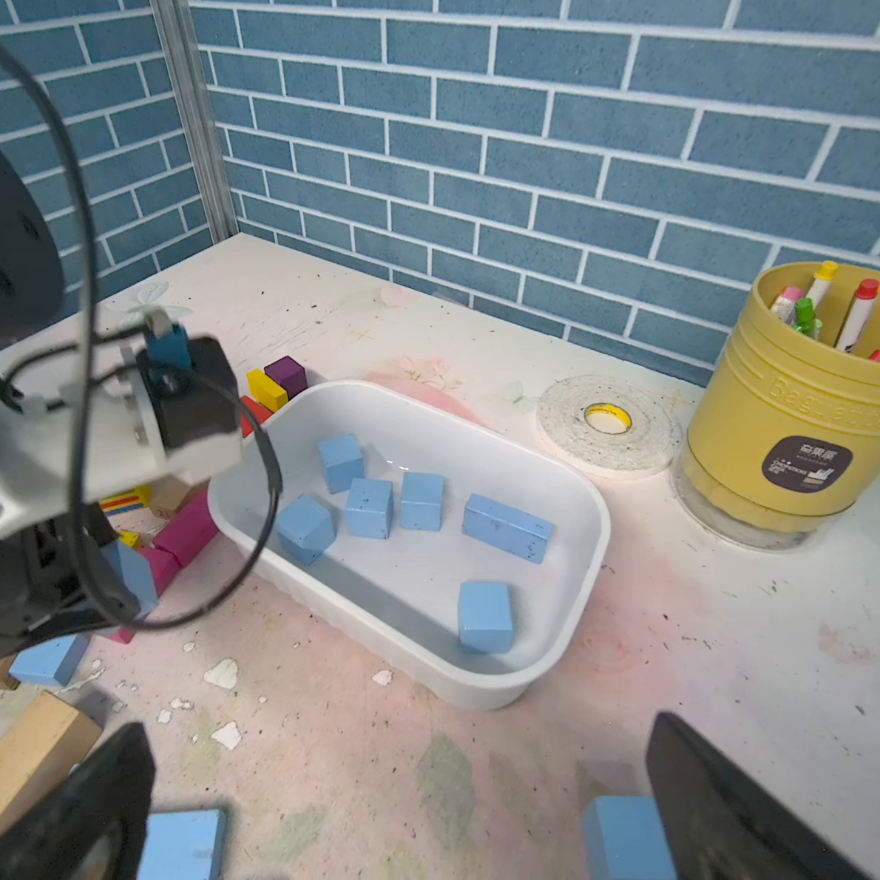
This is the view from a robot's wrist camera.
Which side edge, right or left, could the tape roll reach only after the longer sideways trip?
left

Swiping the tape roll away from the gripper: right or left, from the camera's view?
right

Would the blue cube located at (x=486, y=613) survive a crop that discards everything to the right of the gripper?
no

